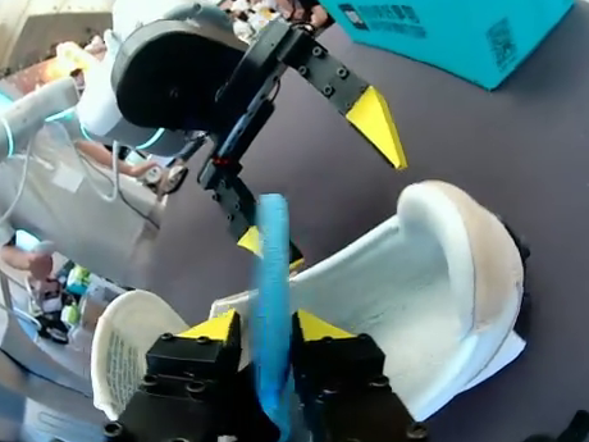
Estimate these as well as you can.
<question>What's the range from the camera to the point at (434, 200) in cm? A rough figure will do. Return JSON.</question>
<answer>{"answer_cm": 8}</answer>
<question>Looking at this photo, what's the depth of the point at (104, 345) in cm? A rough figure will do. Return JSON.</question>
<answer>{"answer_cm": 7}</answer>
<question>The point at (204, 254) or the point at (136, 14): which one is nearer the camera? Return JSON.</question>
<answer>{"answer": "point at (136, 14)"}</answer>
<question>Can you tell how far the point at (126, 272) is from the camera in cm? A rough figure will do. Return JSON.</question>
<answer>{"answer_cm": 76}</answer>
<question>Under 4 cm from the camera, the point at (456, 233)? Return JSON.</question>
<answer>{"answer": false}</answer>
